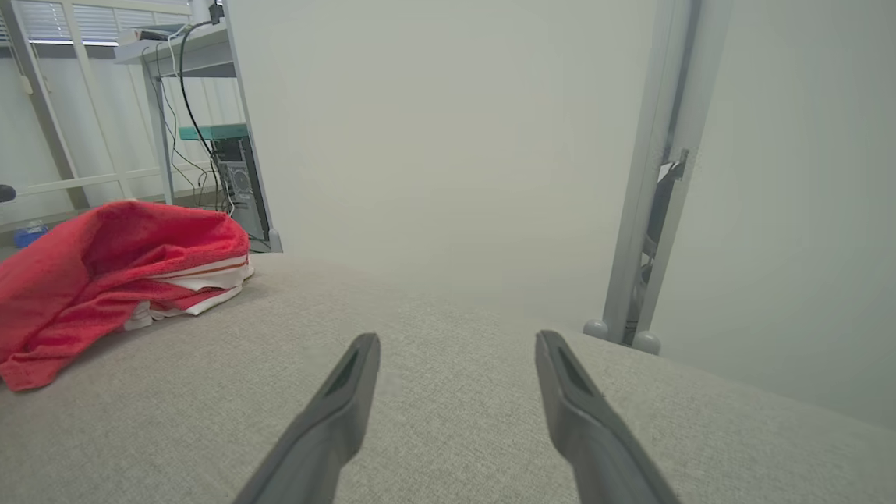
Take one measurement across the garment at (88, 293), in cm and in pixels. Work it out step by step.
Actual size ≈ 9.2 cm
Edge pixels: (57, 226), (108, 334)
Size in the image = √((108 − 57)² + (334 − 226)²) = 119 px
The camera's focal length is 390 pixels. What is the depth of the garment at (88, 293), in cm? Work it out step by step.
Distance from the camera = focal length × actual size / size in the image = 390 × 9.2 / 119 = 30.2 cm
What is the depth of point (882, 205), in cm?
37.1
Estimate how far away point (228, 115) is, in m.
2.386
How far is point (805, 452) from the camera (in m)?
0.217
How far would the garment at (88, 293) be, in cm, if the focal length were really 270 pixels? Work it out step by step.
Distance from the camera = focal length × actual size / size in the image = 270 × 9.2 / 119 = 20.9 cm
